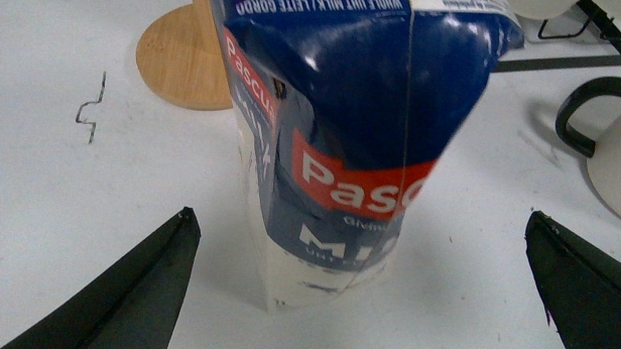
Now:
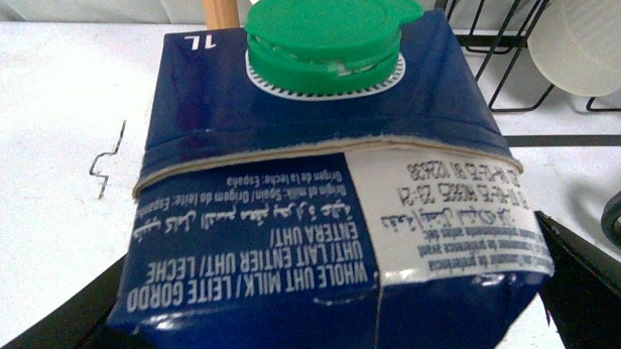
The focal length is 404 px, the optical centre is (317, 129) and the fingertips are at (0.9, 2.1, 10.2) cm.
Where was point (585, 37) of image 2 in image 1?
out of view
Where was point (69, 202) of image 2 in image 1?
[61, 147]
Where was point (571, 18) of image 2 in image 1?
out of view
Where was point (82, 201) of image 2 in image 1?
[73, 147]
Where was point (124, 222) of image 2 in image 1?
[118, 162]
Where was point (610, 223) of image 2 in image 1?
[563, 123]
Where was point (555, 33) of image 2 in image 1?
out of view
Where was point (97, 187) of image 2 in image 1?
[86, 133]
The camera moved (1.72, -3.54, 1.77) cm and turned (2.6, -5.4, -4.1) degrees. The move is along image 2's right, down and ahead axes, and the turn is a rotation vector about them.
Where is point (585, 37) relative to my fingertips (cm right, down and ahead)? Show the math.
In image 1: out of view, so can't triangulate
Estimated depth ~ 23.2 cm
Right of the camera ~ 15.6 cm
Down from the camera ~ -5.3 cm
Offset = (right, down, depth) - fingertips = (15.6, -5.3, 23.2) - (0.9, 2.1, 10.2) = (14.7, -7.4, 13.0) cm
Between the fingers? no
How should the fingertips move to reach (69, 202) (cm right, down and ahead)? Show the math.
In image 1: (61, 147)
Lens distortion: small
With the camera's turn undone = (61, 147) rotated by (-2.6, 5.4, 4.1) degrees = (110, 148)
Parallax in y = 148 - 202 = -54 px
Pixels from centre = 148 - 129 = 19 px
Depth = (focal length * move down - pixels from centre * move ahead) / parallax = (404 * (-3.54) - 19 * 1.77) / (-54) = (-1430.16 - 33.63) / (-54) = -1463.79 / (-54) = 27.1 cm
Right of the camera ~ -16.9 cm
Down from the camera ~ 4.9 cm
Offset = (right, down, depth) - fingertips = (-16.9, 4.9, 27.1) - (0.9, 2.1, 10.2) = (-17.8, 2.8, 16.9) cm
Between the fingers? no
